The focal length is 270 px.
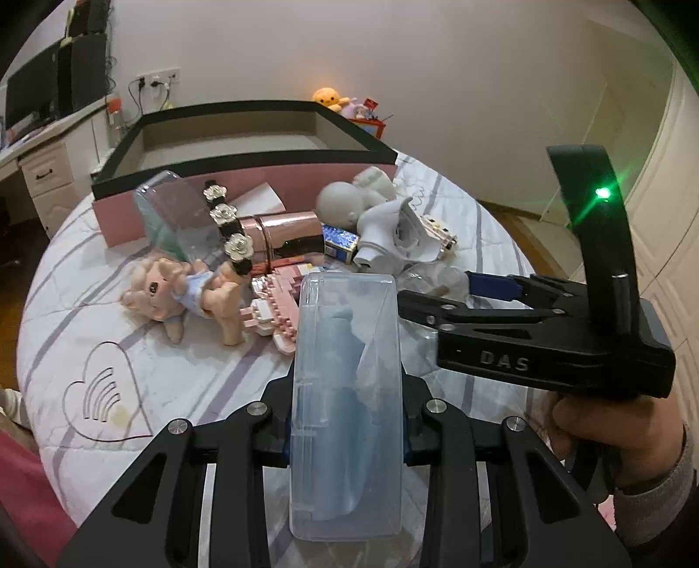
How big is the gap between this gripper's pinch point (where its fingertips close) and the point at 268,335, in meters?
0.045

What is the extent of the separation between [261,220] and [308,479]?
136mm

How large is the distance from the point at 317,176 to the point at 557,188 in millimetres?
3175

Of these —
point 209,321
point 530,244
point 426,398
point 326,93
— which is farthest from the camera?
point 530,244

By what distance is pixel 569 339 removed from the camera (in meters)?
0.077

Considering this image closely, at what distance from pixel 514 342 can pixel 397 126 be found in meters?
1.630

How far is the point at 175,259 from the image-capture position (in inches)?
5.60

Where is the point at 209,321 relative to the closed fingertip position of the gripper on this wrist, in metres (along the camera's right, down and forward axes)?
(-0.077, -0.015, 0.012)

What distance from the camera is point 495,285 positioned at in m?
0.180

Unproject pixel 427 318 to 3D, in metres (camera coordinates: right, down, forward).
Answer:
(0.045, 0.016, 0.139)

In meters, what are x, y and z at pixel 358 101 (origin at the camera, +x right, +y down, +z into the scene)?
(0.084, -1.003, 1.197)

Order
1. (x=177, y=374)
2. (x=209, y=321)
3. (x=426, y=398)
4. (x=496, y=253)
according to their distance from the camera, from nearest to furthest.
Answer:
(x=426, y=398)
(x=177, y=374)
(x=209, y=321)
(x=496, y=253)

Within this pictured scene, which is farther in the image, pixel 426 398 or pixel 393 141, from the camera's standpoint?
pixel 393 141

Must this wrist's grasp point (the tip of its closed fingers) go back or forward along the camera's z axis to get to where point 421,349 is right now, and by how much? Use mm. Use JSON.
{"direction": "forward", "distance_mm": 32}

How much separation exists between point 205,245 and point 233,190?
6.0cm

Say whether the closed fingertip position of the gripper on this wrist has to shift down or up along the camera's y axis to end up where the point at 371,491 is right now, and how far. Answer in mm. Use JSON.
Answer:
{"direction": "down", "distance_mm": 24}

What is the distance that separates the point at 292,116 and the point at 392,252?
1.059ft

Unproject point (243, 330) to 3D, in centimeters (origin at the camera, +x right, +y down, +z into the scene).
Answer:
(-5.5, 2.4, 14.2)

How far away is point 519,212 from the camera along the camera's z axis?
2223 mm

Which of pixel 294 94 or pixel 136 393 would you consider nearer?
pixel 136 393

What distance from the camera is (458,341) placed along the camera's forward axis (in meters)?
0.101

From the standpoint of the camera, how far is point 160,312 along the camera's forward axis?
124mm

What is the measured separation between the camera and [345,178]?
230mm

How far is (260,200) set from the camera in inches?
7.20

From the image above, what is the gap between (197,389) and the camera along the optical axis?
11.5 centimetres

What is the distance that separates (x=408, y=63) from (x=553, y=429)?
5.339ft
